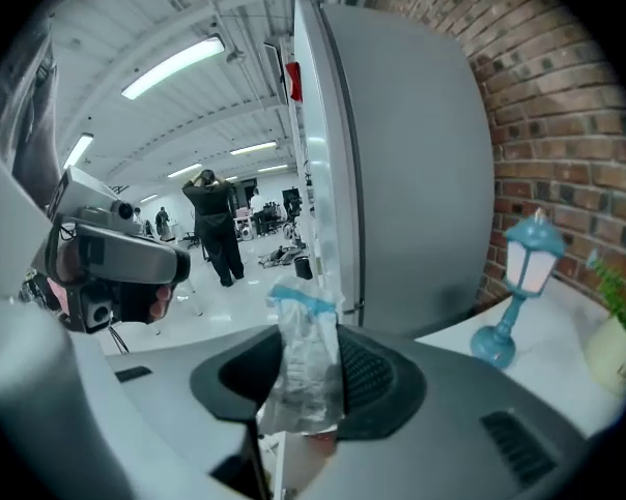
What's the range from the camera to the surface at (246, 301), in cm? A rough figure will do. 164 centimetres.
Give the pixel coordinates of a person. (216, 229)
